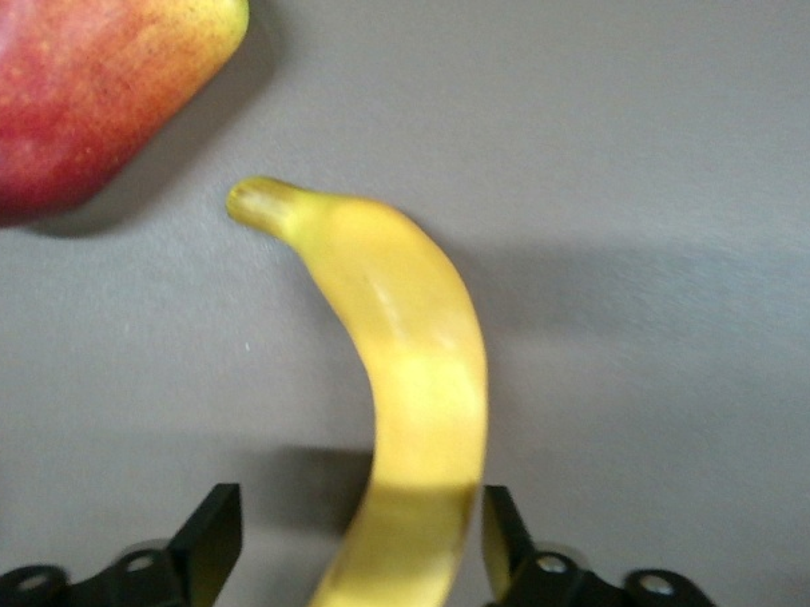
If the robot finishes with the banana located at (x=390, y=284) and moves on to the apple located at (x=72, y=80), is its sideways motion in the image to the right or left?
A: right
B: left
B
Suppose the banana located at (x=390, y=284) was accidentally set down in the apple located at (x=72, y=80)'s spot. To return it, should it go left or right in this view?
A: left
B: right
B
